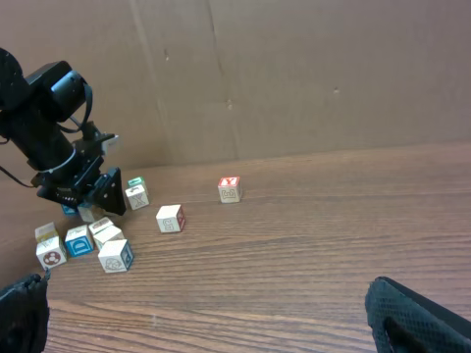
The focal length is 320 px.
Operator: For a 0.8 inches opening, is the hammer-print cube at [78, 244] narrow enough?
Robot: No.
Operator: For a 3 inches opening, is the small pale cube at [116, 256] narrow enough?
Robot: Yes.
Operator: How far away does the hammer-print cube at [78, 244] sit from the point where this was shot in inches?
Robot: Approx. 17.8 inches.
Operator: camera to the small pale cube at [116, 256] distance pls
I need it in inches.
Robot: Approx. 15.5 inches.
